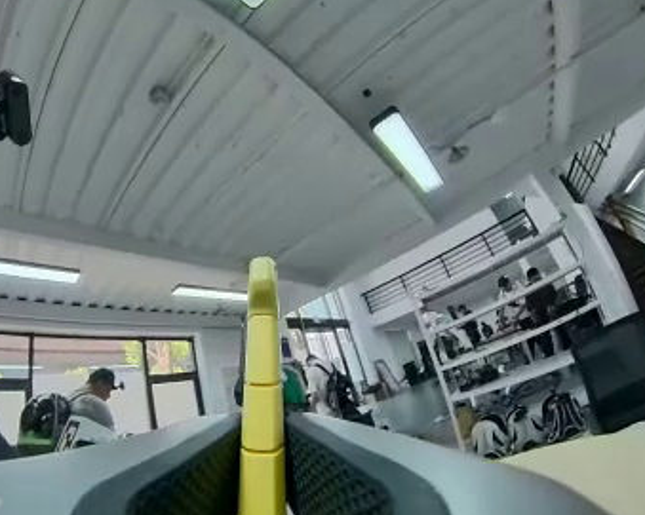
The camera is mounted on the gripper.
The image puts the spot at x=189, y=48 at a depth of 121 cm.
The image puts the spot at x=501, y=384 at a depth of 270 cm.
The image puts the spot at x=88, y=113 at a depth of 122 cm.
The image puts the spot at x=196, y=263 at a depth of 279 cm.
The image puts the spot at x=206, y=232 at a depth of 267 cm.
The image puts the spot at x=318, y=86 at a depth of 174 cm.
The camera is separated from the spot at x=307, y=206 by 288 cm.
